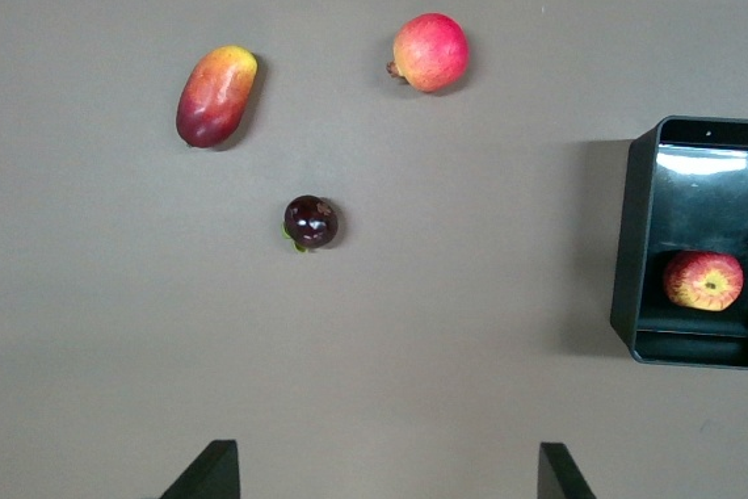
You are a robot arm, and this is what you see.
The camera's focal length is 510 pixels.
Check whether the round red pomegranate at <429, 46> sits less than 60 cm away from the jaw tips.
yes
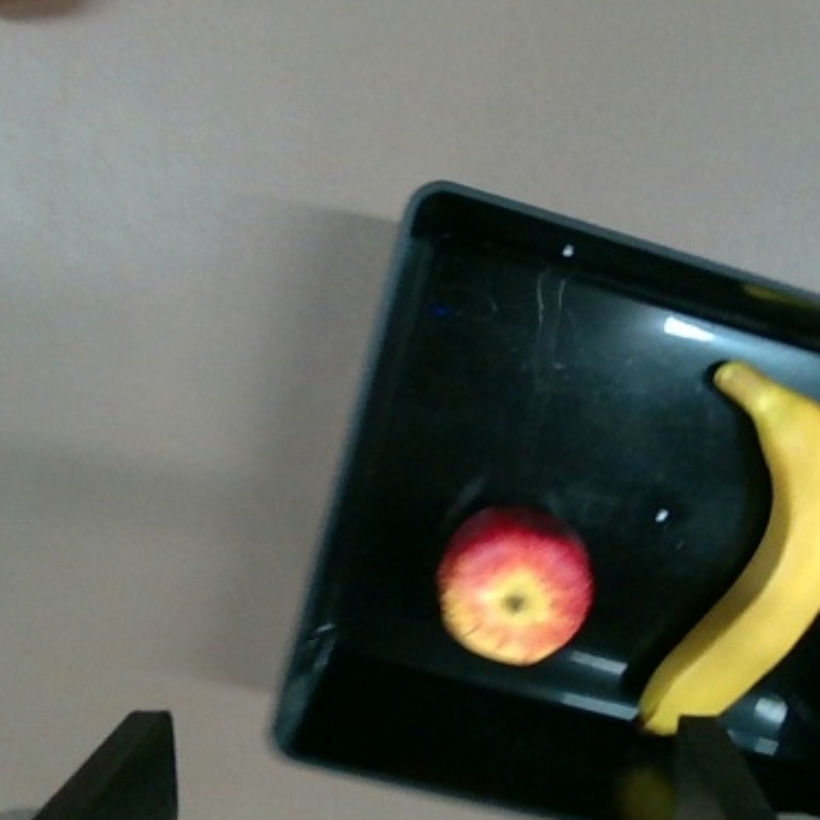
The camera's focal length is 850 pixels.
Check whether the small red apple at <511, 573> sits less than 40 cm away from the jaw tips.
yes
